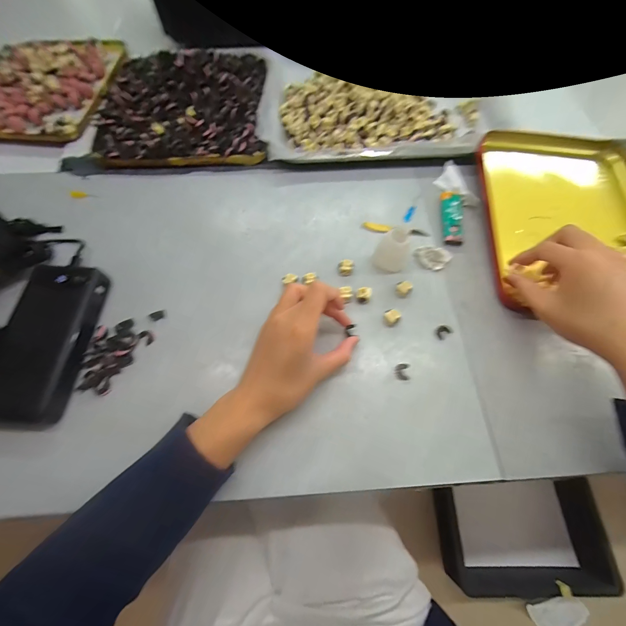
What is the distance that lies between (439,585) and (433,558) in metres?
0.060

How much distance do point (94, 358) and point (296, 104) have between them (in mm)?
427

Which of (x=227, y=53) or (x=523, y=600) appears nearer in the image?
(x=227, y=53)

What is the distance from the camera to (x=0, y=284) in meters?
0.316

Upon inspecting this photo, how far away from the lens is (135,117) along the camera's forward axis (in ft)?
1.390

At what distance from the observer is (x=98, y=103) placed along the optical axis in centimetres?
44.0

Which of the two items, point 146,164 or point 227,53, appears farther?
point 227,53

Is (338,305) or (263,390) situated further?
(338,305)

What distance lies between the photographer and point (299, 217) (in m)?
0.375

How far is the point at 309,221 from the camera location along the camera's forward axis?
371 mm

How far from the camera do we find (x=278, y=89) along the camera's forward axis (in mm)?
434

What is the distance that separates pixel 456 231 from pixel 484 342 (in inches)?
5.51

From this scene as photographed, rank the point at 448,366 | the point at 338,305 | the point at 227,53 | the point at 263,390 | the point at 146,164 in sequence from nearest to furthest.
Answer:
the point at 263,390 < the point at 338,305 < the point at 448,366 < the point at 146,164 < the point at 227,53

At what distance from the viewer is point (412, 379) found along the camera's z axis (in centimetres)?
28.9

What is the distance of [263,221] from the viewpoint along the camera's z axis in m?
0.369

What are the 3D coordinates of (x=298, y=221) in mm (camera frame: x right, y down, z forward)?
(-18, -118, 371)

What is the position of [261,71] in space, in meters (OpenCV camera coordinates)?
(-0.081, -0.377, 0.450)

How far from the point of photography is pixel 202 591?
33.1cm

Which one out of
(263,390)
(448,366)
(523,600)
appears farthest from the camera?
(523,600)

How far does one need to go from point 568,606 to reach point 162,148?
1.383 metres

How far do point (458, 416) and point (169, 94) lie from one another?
0.586 meters

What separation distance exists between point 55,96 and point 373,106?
47.4cm

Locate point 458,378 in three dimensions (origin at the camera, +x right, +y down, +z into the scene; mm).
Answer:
(147, 66, 290)
